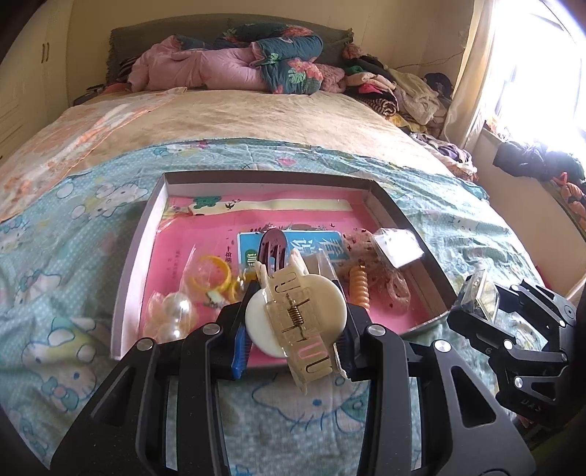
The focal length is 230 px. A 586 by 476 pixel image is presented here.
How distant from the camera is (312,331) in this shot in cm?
8.1

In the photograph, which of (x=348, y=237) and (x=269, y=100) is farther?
(x=269, y=100)

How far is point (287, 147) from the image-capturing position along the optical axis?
0.43 metres

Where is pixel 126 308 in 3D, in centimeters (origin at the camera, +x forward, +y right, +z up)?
(13.1, -12.7, -5.8)

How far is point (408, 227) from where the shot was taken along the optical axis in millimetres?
258

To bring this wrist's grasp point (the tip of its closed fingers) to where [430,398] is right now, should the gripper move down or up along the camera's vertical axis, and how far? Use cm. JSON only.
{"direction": "down", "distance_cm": 2.0}

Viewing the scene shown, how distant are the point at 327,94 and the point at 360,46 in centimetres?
115.1

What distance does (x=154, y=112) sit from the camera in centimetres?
55.9

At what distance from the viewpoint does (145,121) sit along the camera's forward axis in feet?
1.57

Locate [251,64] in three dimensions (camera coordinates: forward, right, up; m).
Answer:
(0.920, -0.213, 0.874)

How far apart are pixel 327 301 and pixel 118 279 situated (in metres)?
0.20

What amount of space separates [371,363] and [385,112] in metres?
1.68

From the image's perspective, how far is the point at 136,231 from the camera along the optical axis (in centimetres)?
17.5

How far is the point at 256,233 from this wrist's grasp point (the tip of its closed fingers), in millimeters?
127

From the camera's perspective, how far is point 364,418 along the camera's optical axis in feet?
0.41

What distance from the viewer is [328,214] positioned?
0.975ft

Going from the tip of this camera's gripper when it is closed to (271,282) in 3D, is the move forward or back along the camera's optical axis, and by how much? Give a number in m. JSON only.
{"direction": "back", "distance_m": 0.036}

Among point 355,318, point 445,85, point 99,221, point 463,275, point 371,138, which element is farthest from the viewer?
point 445,85

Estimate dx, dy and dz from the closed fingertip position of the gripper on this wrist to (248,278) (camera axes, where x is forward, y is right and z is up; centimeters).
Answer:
(5.3, -3.7, -0.3)

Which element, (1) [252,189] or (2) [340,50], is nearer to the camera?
(1) [252,189]

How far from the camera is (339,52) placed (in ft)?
4.78

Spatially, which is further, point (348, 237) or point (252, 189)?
point (252, 189)

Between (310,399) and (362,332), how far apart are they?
10.0 cm

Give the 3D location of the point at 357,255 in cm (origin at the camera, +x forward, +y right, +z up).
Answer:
(22.1, 6.6, -2.2)

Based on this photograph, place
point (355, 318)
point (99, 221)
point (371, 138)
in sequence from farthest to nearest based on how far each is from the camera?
point (371, 138) > point (99, 221) > point (355, 318)

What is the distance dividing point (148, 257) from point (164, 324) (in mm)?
93
